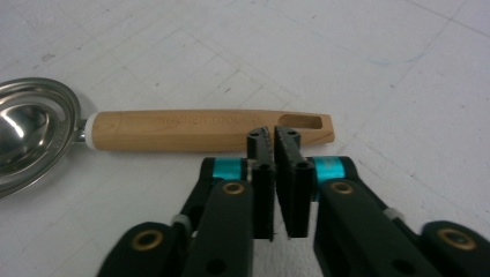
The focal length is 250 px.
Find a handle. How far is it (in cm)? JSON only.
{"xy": [191, 130], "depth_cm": 12.2}
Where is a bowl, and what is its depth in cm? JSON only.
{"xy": [28, 135], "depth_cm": 12.9}
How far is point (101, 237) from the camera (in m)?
0.115
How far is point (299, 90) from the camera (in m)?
0.151
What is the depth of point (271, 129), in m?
0.118
